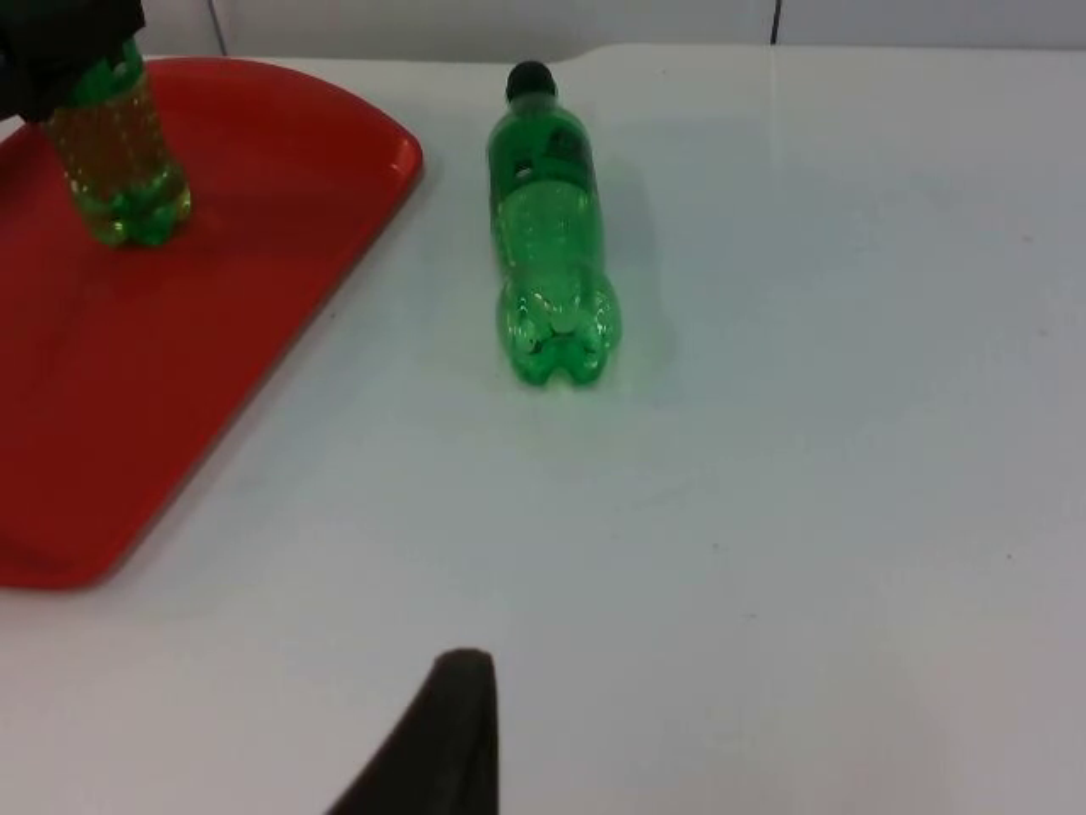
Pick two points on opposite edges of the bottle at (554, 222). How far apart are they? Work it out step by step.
Physical span: about 5.7 cm
Endpoints: (492, 227), (602, 219)
Span in the image = sqrt((602 - 492)^2 + (227 - 219)^2) = 110 px
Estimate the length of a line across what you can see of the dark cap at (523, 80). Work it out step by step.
Physical span: about 2.6 cm
Endpoints: (508, 82), (552, 77)
Span in the image = sqrt((552 - 508)^2 + (82 - 77)^2) = 44 px
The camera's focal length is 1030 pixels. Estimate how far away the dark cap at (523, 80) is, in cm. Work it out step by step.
Depth = focal length * physical span / span in the image = 1030 * 2.6 / 44 = 60.9 cm
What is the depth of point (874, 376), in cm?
50.8
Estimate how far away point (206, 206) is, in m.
0.618
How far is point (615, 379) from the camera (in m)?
0.515
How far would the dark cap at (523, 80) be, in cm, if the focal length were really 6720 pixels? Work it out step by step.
Depth = focal length * physical span / span in the image = 6720 * 2.6 / 44 = 397.1 cm
